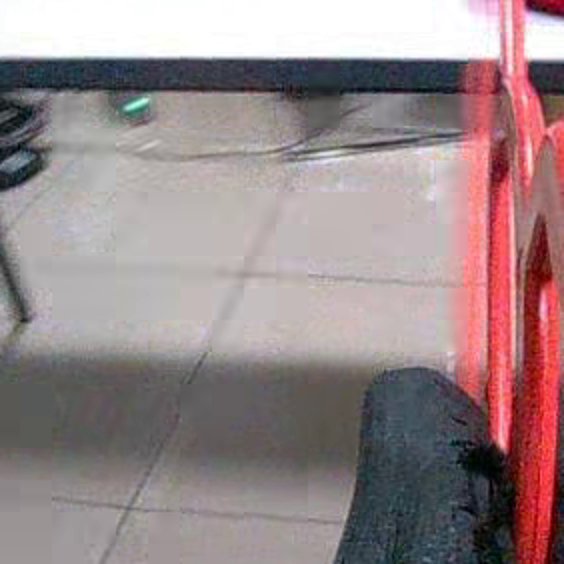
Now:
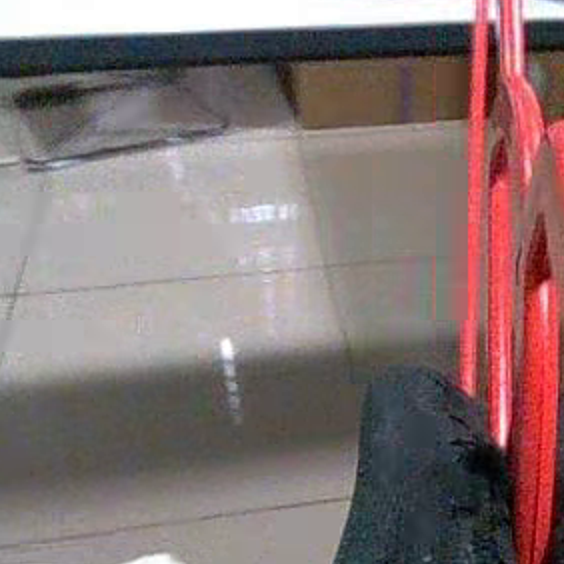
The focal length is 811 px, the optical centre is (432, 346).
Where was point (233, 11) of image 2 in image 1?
[388, 37]
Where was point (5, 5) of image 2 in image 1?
[179, 23]
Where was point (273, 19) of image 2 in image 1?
[424, 48]
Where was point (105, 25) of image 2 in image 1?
[256, 48]
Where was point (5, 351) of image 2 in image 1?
[229, 327]
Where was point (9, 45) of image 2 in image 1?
[163, 65]
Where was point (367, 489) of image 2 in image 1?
on the gripper
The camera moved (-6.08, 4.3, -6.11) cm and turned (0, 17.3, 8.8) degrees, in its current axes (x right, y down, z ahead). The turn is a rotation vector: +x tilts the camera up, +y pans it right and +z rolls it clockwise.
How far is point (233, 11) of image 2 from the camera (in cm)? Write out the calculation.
Same point in image 1: (388, 37)
Lens distortion: small
With the camera's turn undone = (388, 37) rotated by (0, -17.3, -8.8) degrees = (79, 45)
Parallax in x = 79 - 233 = -154 px
Pixels from centre = 79 - 432 = -353 px
Depth = (focal length × move right - pixels from centre × move ahead) / parallax = (811 × (-6.08) - (-353) × (-6.11)) / (-154) = (-4930.88 - 2156.83) / (-154) = -7087.71 / (-154) = 46.0 cm
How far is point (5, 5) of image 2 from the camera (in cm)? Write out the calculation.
Same point in image 1: (179, 23)
Lens distortion: small
With the camera's turn undone = (179, 23) rotated by (0, -17.3, -8.8) degrees = (-186, 38)
Parallax in x = -186 - 5 = -191 px
Pixels from centre = -186 - 432 = -618 px
Depth = (focal length × move right - pixels from centre × move ahead) / parallax = (811 × (-6.08) - (-618) × (-6.11)) / (-191) = (-4930.88 - 3775.98) / (-191) = -8706.86 / (-191) = 45.6 cm
